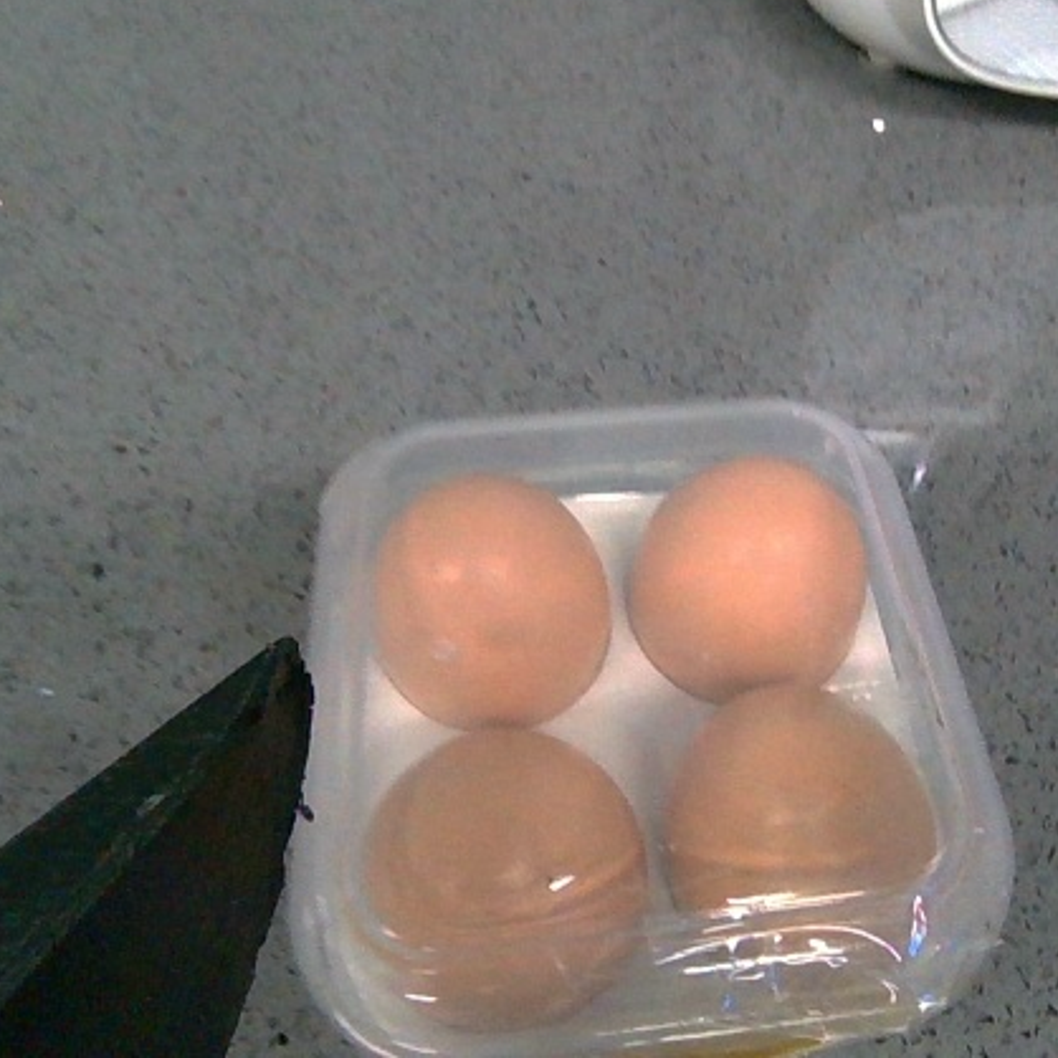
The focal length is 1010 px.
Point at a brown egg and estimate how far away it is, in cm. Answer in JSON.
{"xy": [489, 575], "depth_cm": 15.6}
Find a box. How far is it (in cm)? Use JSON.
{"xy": [803, 975], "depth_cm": 14.2}
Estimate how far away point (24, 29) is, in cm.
34.9
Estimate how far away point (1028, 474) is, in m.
0.26
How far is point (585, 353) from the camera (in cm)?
26.9
